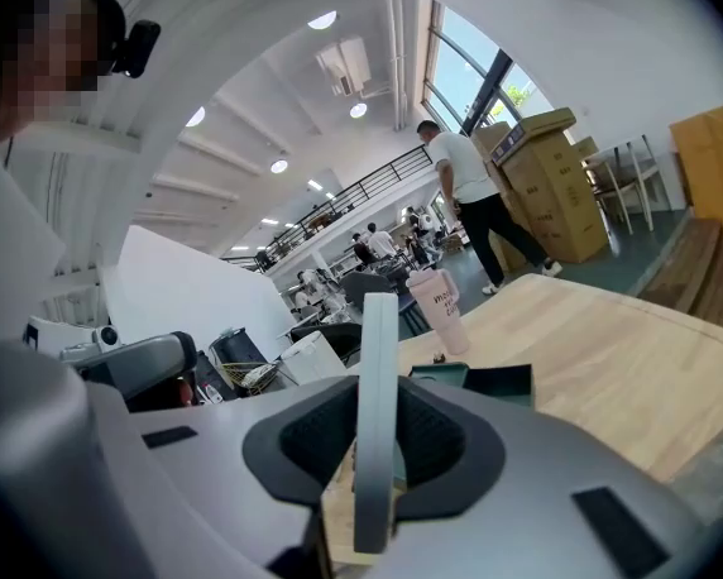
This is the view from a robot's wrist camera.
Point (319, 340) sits 20 in from the camera.
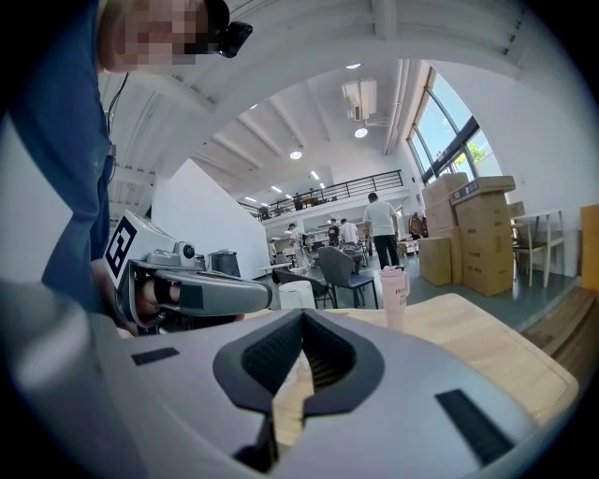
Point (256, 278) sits 167 in from the camera.
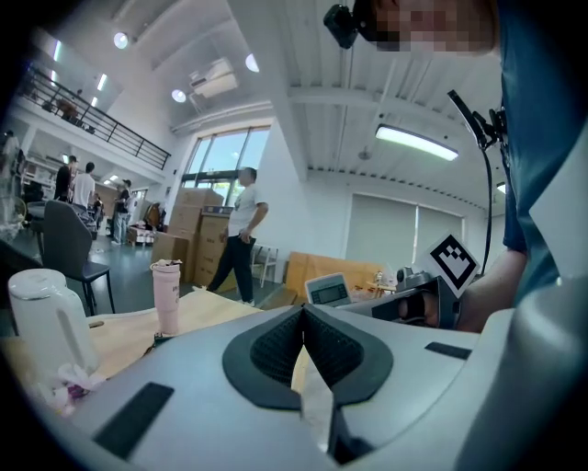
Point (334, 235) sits 118 in from the camera.
